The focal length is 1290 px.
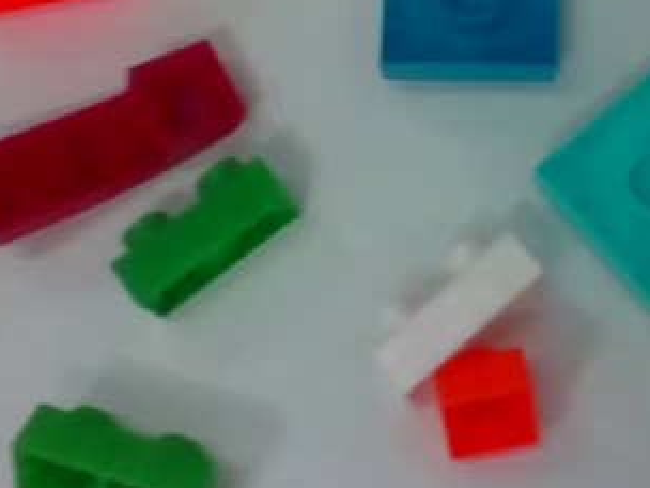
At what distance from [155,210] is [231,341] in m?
0.03

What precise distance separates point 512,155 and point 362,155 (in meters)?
0.03

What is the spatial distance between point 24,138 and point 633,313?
110 millimetres

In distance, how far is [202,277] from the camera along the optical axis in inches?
8.90

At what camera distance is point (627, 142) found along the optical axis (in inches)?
8.66

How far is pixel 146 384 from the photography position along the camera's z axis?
0.23 metres

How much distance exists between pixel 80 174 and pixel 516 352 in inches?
3.19

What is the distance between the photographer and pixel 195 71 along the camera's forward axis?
232 mm

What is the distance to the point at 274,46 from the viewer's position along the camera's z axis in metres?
0.24

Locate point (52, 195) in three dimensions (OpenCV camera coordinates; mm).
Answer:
(-47, -8, 228)

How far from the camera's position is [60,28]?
243mm

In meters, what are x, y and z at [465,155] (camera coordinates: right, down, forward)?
(0.025, -0.016, 0.231)

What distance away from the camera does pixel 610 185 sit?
0.717 feet

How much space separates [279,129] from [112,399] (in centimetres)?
5.5

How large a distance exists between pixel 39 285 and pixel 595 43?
0.355 feet

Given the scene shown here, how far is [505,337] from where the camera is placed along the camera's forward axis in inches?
8.78

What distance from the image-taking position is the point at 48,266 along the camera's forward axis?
0.23 meters

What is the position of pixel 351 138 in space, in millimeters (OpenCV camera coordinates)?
(5, -19, 233)
